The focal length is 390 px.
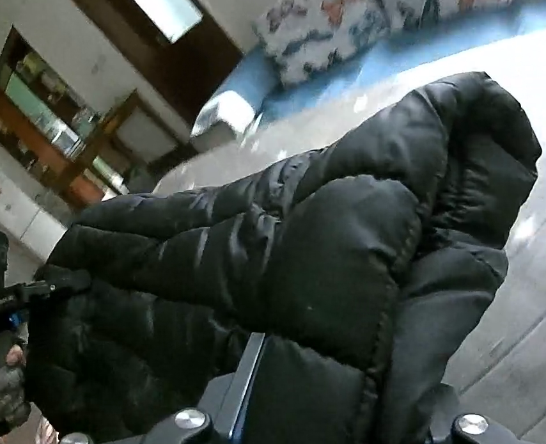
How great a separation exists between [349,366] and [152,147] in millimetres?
3188

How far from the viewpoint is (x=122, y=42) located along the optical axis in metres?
2.442

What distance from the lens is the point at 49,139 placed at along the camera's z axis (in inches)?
138.61

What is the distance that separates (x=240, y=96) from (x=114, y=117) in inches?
56.27

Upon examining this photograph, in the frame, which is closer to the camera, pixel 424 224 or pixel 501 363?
pixel 424 224

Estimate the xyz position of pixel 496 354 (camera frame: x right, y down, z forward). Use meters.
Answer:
(0.135, 0.081, 0.204)

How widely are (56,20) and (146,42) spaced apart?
30.17 inches

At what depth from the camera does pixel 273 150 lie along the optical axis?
60.8 cm

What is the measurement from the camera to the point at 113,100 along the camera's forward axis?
2.788 metres

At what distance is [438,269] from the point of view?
4.27 inches

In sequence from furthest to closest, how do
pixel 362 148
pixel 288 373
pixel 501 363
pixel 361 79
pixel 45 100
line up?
1. pixel 45 100
2. pixel 361 79
3. pixel 501 363
4. pixel 362 148
5. pixel 288 373

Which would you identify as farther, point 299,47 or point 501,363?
point 299,47

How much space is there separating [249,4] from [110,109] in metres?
1.509

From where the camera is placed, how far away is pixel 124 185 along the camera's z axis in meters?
3.099

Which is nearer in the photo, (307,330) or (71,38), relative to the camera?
(307,330)

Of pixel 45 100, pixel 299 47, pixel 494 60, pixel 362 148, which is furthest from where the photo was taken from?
pixel 45 100

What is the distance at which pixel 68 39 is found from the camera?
2459 mm

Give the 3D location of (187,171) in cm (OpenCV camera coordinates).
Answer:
(-18.2, -10.5, 81.8)

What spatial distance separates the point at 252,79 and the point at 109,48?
142.0 centimetres

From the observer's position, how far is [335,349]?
10.1cm

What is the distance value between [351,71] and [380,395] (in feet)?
5.078

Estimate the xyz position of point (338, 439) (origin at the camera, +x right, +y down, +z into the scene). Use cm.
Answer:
(1.5, 5.5, 8.9)

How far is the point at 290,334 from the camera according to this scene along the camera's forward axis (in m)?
0.110
